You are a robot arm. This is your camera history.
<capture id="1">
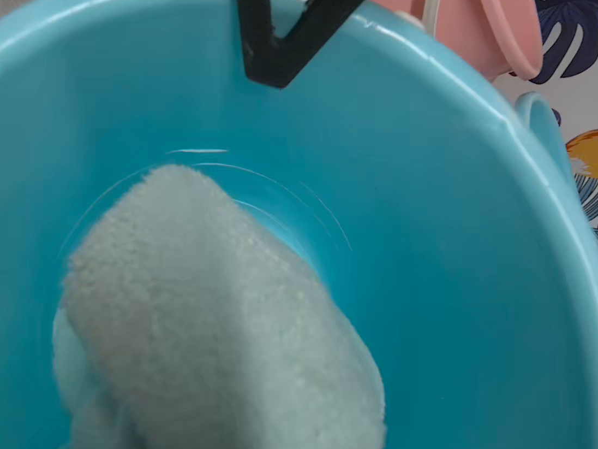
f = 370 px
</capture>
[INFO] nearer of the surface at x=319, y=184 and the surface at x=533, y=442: The surface at x=533, y=442.
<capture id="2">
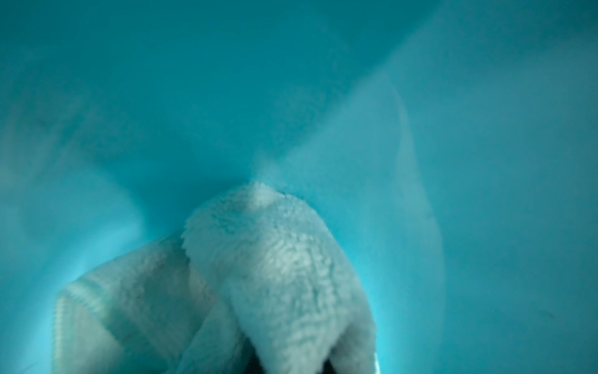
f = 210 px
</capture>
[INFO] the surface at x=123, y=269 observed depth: 3.1 in.
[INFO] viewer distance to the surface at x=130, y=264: 3.2 in.
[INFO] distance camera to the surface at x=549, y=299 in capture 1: 5.4 in.
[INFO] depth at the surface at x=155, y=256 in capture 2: 3.4 in.
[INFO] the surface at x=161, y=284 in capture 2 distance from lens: 3.4 in.
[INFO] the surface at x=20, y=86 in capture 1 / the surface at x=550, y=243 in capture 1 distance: 6.7 in.
